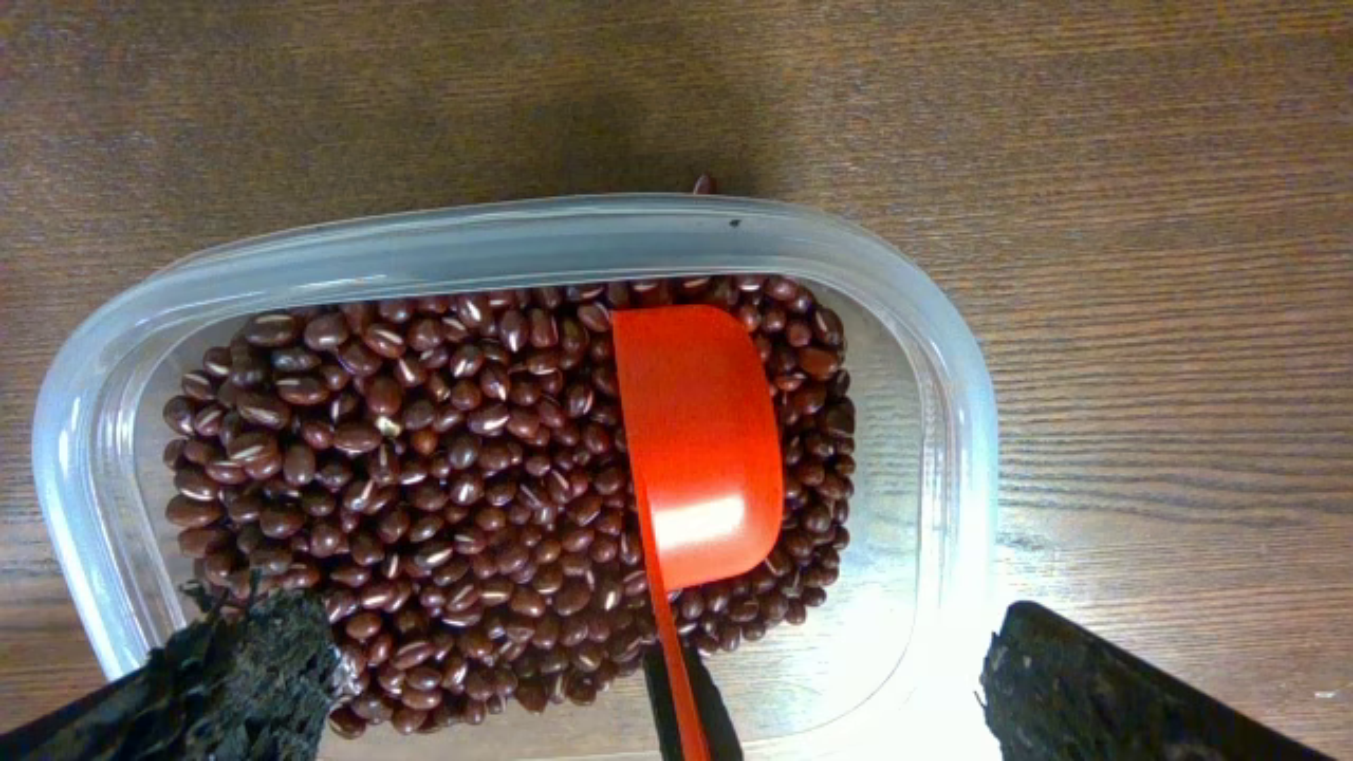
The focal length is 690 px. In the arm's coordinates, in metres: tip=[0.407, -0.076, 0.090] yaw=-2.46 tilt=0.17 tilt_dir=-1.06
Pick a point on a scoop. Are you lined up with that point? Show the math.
Scoop: pixel (698, 411)
Spot straight below the gripper: (665, 524)
Gap right in the picture ≈ 0.006 m
Gap up in the picture ≈ 0.020 m
Picture right, in the arm's axes = (cos(yaw), sin(yaw)) = (cos(-2.46), sin(-2.46)) = (-0.777, -0.630)
Picture up, in the arm's axes = (-sin(yaw), cos(yaw)) = (0.630, -0.777)
Move = gap right × picture right + gap up × picture up = 0.006 × (-0.777, -0.630) + 0.020 × (0.630, -0.777) = (0.008, -0.019) m
New position = tip + move = (0.407, -0.076) + (0.008, -0.019) = (0.415, -0.095) m
Length of the move = √(0.008² + (-0.019)²) = 0.021 m
Lined up (within 0.02 m)? 0.021 ≥ 0.02, so no
